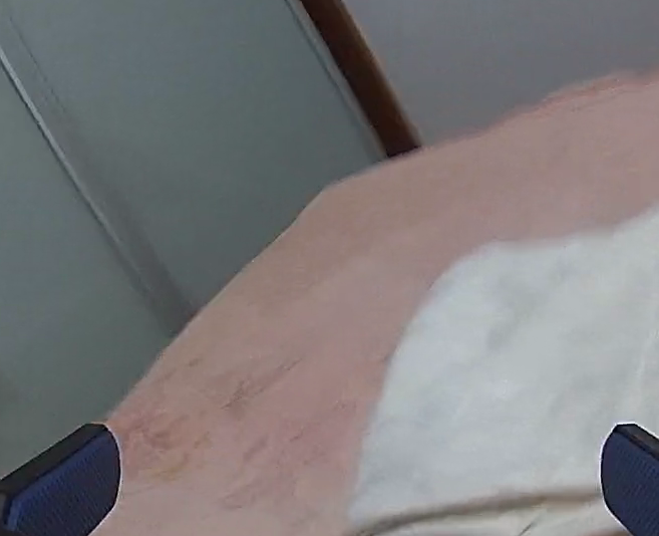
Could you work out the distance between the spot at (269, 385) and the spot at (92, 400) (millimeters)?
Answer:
563 millimeters
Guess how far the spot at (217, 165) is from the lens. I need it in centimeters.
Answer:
141.5 centimeters
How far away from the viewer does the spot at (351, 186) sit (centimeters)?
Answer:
100.6 centimeters
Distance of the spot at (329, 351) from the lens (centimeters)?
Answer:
61.6 centimeters
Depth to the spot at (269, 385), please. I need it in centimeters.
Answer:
61.5 centimeters
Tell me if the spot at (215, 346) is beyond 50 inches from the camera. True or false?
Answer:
False
